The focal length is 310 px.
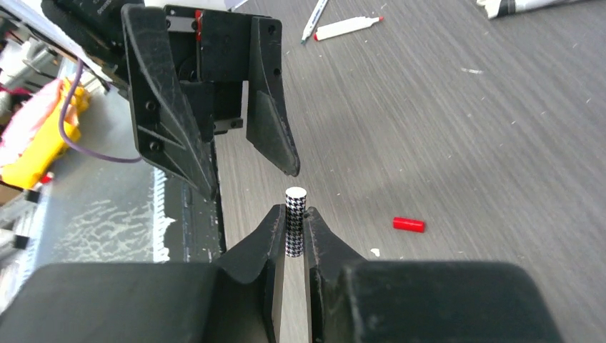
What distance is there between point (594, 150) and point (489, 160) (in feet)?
0.27

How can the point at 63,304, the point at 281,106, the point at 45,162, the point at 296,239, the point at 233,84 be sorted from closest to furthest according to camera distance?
the point at 63,304 < the point at 296,239 < the point at 281,106 < the point at 233,84 < the point at 45,162

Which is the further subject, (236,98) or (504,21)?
(504,21)

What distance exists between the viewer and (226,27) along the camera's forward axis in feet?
0.73

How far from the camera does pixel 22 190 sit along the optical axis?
33.18 inches

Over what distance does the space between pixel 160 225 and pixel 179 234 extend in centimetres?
5.1

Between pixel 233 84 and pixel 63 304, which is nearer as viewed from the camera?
pixel 63 304

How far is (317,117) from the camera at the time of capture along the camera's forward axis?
17.37 inches

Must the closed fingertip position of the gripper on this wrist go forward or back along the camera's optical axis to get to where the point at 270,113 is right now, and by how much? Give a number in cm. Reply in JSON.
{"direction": "forward", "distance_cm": 7.9}

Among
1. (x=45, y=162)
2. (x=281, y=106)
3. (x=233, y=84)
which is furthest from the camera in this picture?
(x=45, y=162)

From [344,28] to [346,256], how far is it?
18.53 inches

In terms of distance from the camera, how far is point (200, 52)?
8.67 inches

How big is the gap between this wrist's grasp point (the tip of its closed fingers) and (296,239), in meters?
0.01

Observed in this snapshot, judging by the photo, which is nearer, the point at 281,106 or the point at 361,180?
the point at 281,106

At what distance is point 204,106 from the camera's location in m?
0.24

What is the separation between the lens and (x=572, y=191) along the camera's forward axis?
0.896 feet

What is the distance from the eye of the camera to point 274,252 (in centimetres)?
9.5

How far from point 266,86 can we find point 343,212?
7.57 inches

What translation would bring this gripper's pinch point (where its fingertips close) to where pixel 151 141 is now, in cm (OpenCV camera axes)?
(-10.2, -4.2, 7.0)

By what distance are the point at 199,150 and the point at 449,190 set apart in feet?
0.85

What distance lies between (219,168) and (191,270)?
1.545ft

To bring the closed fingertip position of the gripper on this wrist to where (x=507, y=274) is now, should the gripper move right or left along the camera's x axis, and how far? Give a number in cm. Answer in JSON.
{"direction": "right", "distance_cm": 2.6}

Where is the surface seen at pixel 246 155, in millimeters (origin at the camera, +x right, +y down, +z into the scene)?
(-82, -31, 477)

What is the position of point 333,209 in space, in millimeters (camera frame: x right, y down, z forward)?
(41, 41, 373)

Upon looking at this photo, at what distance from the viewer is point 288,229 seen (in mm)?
148

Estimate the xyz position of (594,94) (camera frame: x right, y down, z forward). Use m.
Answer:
(0.284, -0.078, 0.295)

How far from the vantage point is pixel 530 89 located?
1.061 feet
